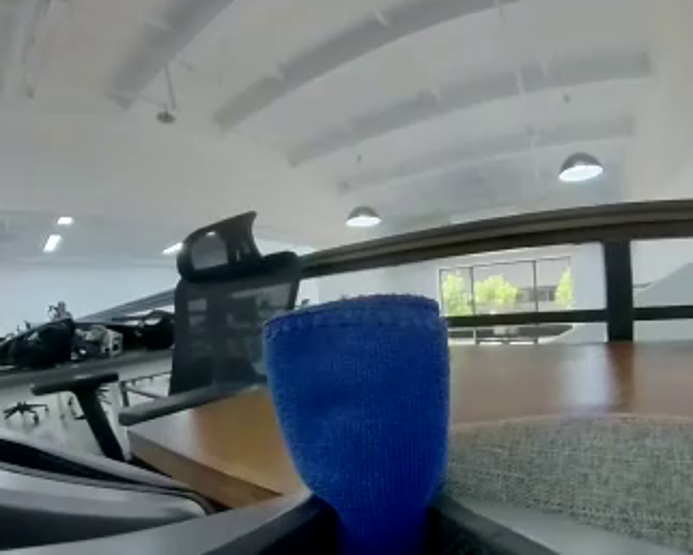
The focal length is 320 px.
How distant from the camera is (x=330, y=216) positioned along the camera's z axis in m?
6.815

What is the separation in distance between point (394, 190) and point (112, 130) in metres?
4.690

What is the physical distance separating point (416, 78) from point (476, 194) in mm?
2933

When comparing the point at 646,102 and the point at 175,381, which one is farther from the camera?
the point at 646,102

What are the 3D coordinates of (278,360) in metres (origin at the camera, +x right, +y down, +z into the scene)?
(-0.020, 0.024, 0.093)

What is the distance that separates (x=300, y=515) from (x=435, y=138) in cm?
549.0

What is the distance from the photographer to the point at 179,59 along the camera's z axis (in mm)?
3096

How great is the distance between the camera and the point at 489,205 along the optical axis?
20.374 feet

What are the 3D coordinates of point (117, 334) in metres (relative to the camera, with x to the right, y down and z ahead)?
(-0.843, 0.180, 1.069)

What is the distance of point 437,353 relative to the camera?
0.292 feet

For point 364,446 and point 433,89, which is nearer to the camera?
point 364,446

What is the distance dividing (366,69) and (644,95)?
144.38 inches

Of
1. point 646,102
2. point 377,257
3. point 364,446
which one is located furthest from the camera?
point 646,102

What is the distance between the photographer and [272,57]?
3.437 metres

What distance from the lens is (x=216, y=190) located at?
17.921 ft

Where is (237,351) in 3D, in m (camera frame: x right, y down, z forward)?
(-0.298, 0.195, 0.855)

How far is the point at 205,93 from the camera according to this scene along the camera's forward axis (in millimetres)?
3685

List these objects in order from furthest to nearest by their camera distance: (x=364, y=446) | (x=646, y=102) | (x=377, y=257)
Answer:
(x=646, y=102)
(x=377, y=257)
(x=364, y=446)

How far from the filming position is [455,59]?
345.0cm

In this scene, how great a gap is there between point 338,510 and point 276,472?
12.5 centimetres

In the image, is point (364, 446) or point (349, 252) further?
point (349, 252)

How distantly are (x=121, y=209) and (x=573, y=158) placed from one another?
21.739 ft

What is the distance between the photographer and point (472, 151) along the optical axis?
511.5 cm
